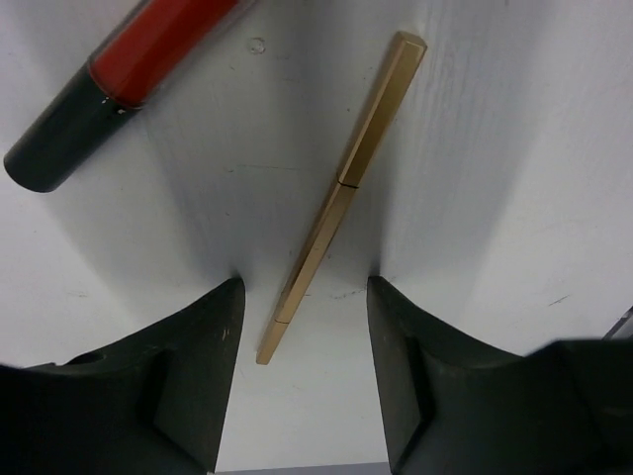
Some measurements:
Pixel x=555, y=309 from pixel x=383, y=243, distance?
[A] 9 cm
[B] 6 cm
[A] 9 cm

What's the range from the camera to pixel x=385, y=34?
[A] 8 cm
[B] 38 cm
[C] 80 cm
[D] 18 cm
[A] 8 cm

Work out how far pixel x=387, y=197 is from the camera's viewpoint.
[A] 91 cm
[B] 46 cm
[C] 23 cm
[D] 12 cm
[D] 12 cm

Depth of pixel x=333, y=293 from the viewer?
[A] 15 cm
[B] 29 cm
[A] 15 cm

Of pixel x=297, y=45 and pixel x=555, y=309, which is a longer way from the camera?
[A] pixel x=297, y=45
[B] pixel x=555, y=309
[B] pixel x=555, y=309

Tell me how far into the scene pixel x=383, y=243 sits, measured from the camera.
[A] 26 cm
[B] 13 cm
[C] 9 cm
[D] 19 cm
[B] 13 cm

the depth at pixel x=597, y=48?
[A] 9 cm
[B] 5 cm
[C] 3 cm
[A] 9 cm

